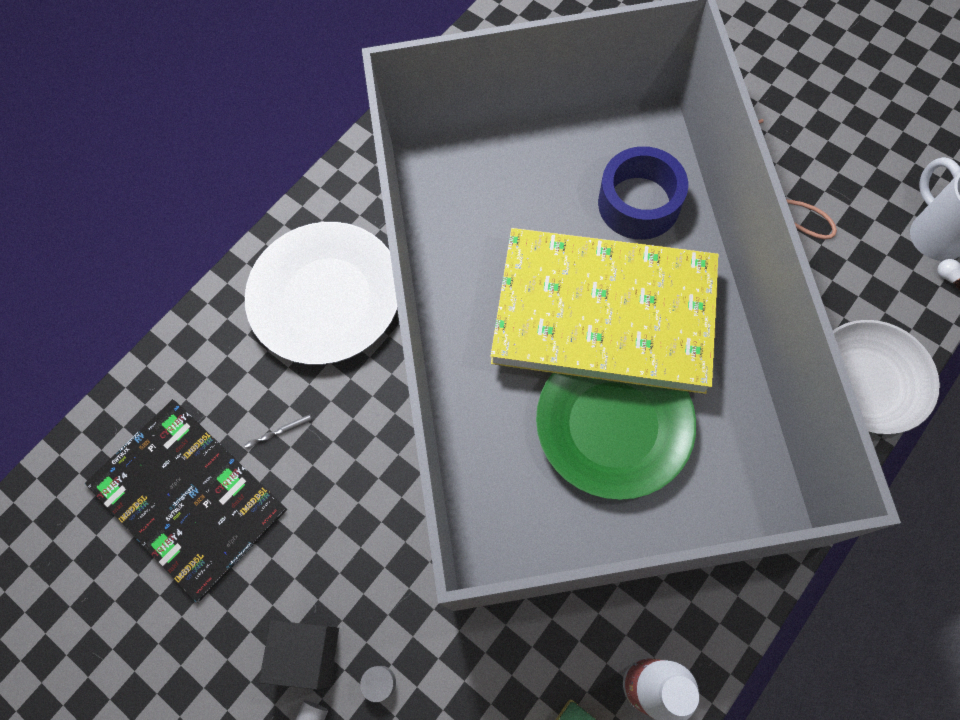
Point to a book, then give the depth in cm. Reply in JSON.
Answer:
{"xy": [607, 310], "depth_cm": 86.1}

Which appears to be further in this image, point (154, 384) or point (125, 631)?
point (154, 384)

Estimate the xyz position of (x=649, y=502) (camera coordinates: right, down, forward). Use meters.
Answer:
(0.185, 0.155, 0.831)

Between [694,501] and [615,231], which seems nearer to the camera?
[694,501]

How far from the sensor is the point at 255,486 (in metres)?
0.85

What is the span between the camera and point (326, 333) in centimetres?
91.6

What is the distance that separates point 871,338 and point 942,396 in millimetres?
1148

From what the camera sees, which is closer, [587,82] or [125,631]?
[125,631]

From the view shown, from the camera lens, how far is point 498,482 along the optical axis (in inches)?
33.28

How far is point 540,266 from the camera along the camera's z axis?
0.88 m

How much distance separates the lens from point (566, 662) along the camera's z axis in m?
0.78

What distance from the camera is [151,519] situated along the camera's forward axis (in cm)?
84.1

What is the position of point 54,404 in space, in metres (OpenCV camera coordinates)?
(-1.061, 0.111, 1.902)

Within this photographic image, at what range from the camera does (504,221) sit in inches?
37.78

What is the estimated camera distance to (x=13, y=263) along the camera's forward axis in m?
2.05

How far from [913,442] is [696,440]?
3.959 ft

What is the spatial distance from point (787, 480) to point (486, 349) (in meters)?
0.36

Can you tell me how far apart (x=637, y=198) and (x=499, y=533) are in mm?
451
